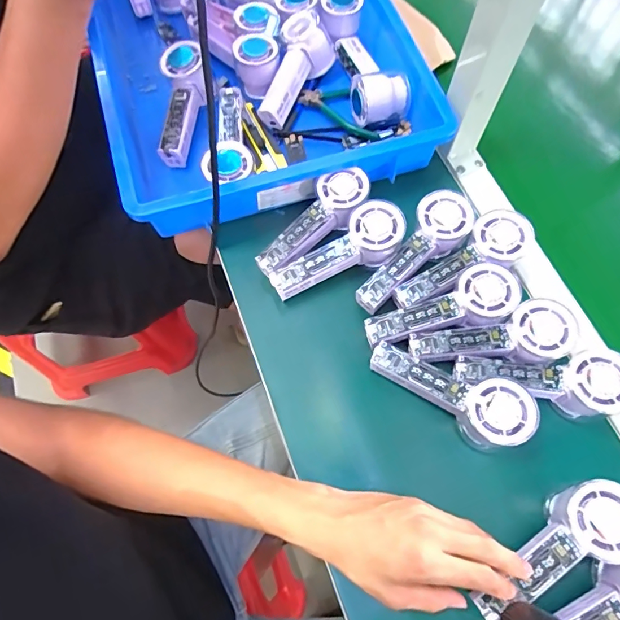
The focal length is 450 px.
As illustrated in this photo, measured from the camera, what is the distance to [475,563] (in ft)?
1.073

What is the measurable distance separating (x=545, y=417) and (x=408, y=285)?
7.17 inches

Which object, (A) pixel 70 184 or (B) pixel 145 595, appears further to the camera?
(A) pixel 70 184

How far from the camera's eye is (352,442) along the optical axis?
0.469m

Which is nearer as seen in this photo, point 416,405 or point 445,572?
point 445,572

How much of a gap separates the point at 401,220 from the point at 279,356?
0.632 ft

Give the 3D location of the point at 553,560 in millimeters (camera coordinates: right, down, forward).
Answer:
(194, 199, 355)

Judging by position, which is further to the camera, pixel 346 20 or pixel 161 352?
pixel 161 352

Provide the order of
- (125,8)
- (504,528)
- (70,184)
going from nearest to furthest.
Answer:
(504,528) → (70,184) → (125,8)

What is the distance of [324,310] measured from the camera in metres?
0.485

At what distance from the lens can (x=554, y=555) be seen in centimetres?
35.6

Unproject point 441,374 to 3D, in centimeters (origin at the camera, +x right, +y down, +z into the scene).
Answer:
(12.3, 6.0, 41.6)

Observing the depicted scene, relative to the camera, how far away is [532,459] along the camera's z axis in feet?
1.364

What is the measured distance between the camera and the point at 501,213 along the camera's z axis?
45.9 cm

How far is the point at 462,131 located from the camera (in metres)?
0.535

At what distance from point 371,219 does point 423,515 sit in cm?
27.9

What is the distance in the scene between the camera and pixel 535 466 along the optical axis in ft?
1.362

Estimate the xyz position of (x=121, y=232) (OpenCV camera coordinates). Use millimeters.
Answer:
(-275, -112, 650)

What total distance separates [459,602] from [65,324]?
0.679 metres

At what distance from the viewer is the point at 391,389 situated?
45.9cm

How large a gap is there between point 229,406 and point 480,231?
0.394 metres

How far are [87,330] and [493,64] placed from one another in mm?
710

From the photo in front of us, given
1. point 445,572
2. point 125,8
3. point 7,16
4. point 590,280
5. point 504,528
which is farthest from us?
point 590,280
